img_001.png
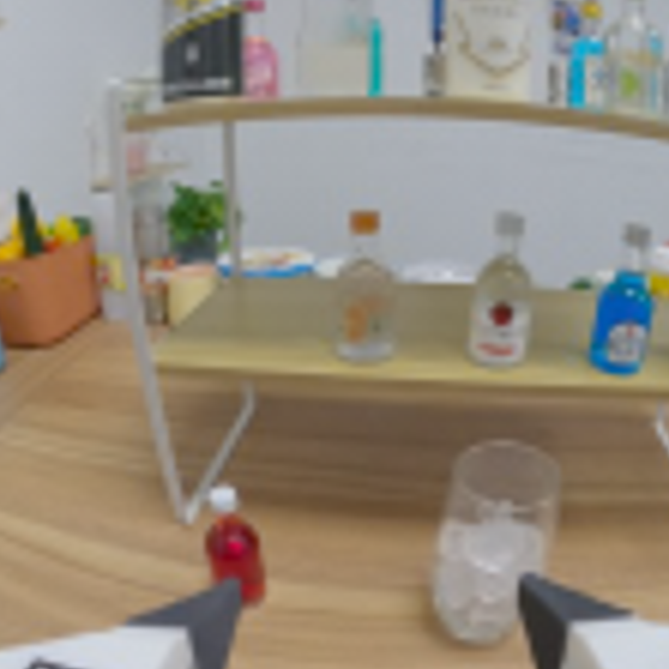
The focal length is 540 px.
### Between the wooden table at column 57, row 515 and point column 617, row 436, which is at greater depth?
point column 617, row 436

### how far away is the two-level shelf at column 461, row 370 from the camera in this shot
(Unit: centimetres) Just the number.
33.2

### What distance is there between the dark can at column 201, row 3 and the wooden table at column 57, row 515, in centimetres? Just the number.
43.7

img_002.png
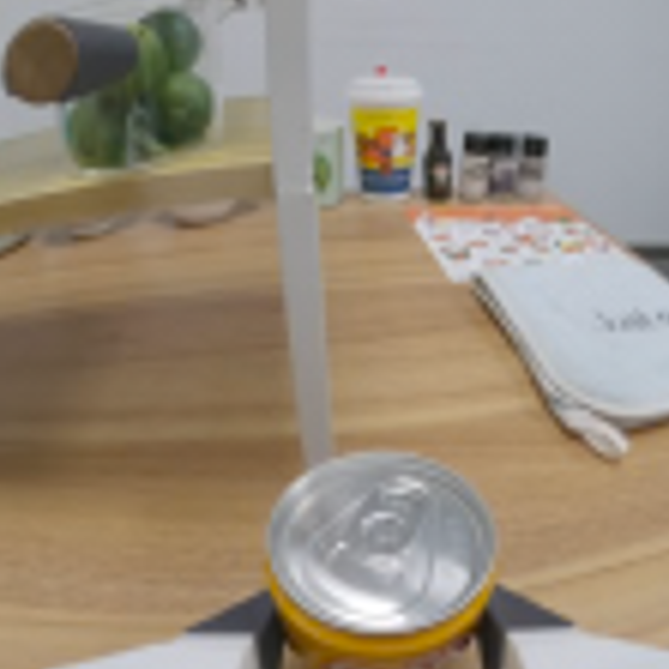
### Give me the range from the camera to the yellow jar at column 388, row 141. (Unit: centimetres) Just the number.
55.6

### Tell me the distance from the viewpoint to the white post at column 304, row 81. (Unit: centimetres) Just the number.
12.7

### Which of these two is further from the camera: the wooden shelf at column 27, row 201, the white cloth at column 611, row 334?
white cloth

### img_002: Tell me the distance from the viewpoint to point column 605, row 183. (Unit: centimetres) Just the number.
207.1

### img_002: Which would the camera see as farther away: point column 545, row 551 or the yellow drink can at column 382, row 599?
point column 545, row 551

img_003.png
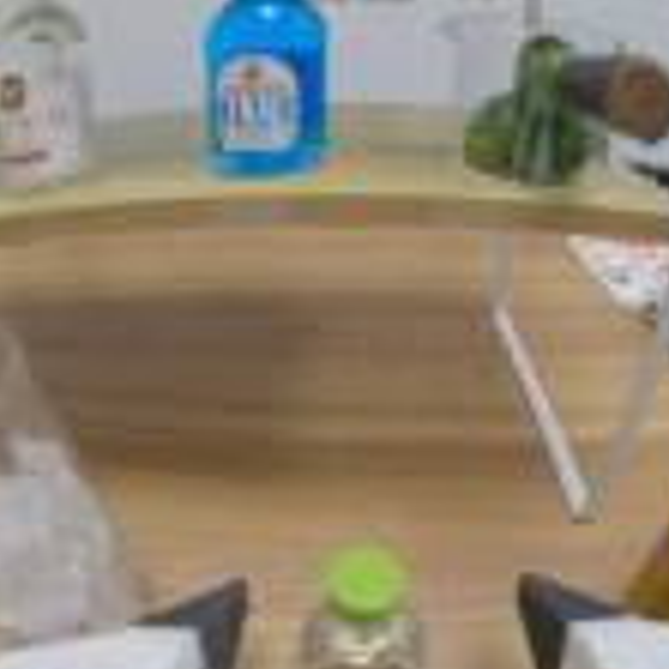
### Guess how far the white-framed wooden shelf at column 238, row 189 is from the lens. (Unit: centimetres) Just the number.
15.2

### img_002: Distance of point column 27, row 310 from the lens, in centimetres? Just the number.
42.1

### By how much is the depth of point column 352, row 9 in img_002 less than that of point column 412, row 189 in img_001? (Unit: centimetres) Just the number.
41.0

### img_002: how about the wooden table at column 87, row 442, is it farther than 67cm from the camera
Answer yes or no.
No.

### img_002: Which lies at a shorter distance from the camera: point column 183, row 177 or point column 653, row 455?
point column 183, row 177

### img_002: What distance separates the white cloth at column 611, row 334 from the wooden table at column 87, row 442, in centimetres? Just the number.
33.3

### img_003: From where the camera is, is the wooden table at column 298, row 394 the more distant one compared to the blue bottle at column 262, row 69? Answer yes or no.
Yes.

